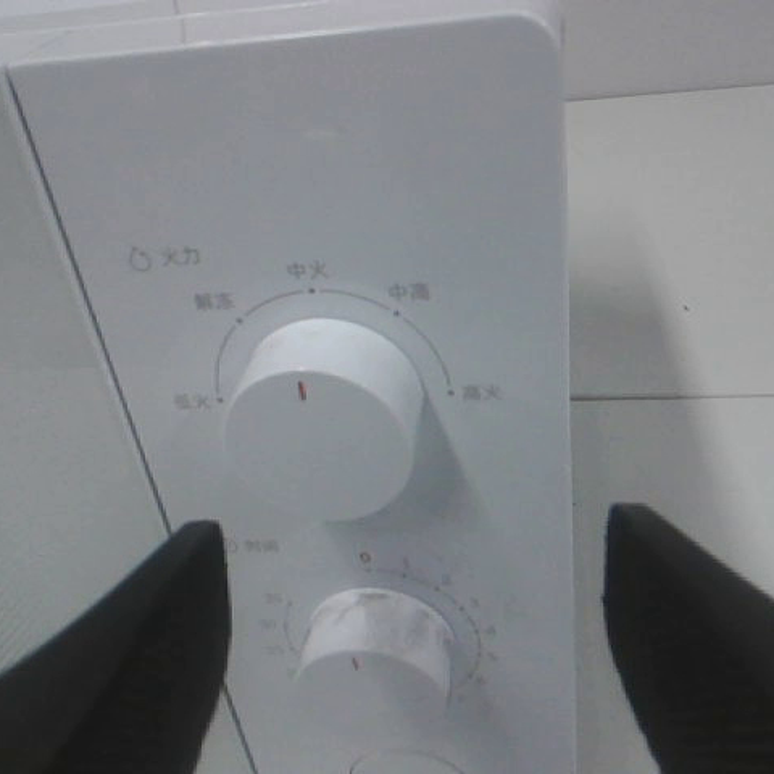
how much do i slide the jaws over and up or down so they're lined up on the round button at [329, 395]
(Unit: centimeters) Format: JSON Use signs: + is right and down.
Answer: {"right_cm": -1.3, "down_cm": -1.6}
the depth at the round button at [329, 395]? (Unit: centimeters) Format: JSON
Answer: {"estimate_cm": 13.9}
